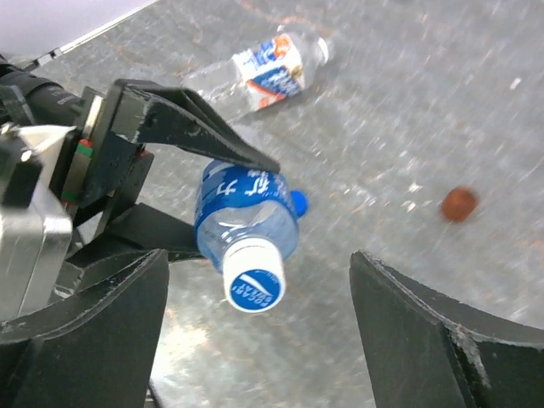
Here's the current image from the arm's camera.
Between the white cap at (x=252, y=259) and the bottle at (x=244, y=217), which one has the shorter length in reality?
the white cap
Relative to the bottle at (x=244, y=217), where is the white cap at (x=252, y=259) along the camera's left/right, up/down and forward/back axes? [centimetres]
right by 0.5 centimeters, then down by 2.0 centimeters, then back by 2.8 centimeters
